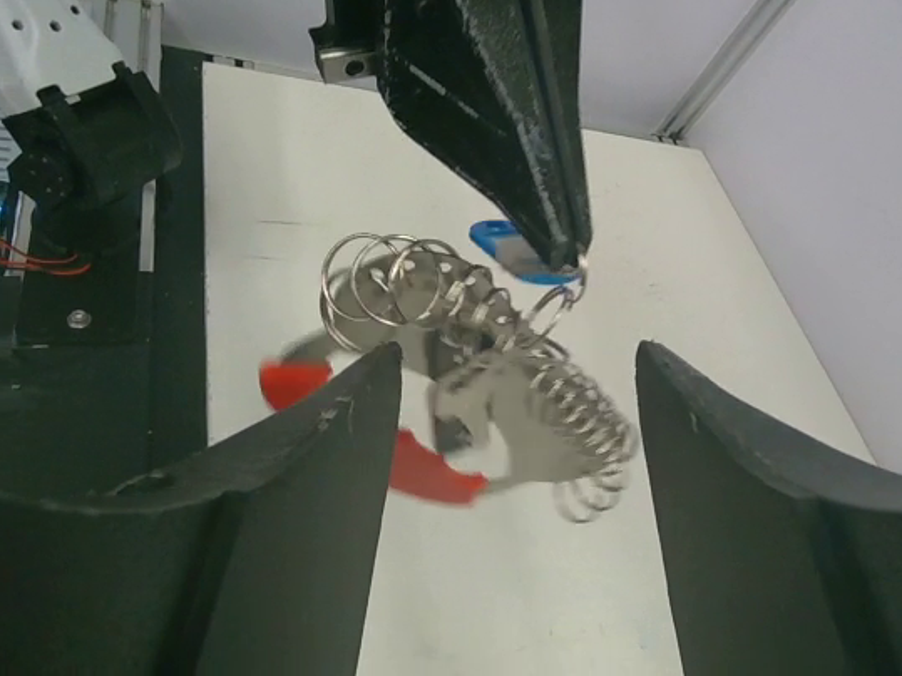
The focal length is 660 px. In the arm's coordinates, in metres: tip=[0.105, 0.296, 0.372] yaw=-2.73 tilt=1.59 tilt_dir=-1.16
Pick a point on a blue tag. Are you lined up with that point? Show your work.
Blue tag: pixel (497, 240)
Where the gripper would land, going straight down: (271, 654)
Gap right in the picture ≈ 0.004 m
Gap up in the picture ≈ 0.061 m
Picture right, in the arm's axes = (cos(yaw), sin(yaw)) = (cos(-2.73), sin(-2.73)) = (-0.916, -0.400)
Picture up, in the arm's axes = (-sin(yaw), cos(yaw)) = (0.400, -0.916)
Move = gap right × picture right + gap up × picture up = 0.004 × (-0.916, -0.400) + 0.061 × (0.400, -0.916) = (0.021, -0.057) m
Goal = tip + move = (0.105, 0.296) + (0.021, -0.057) = (0.126, 0.239) m
Length of the move = √(0.021² + (-0.057)²) = 0.061 m
Lined up (within 0.02 m)? 0.061 ≥ 0.02, so no
